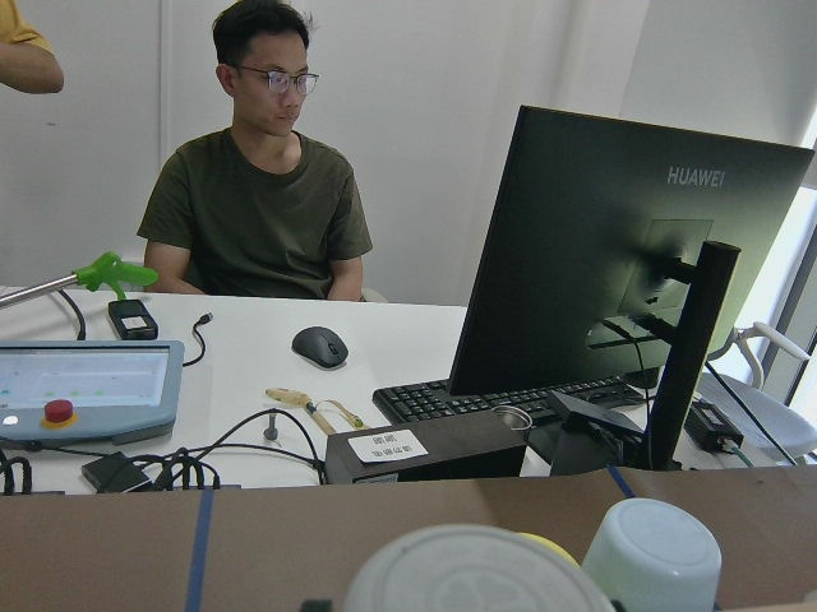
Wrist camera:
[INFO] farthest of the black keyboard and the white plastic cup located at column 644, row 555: The black keyboard
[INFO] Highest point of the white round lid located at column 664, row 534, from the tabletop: 0.160 m
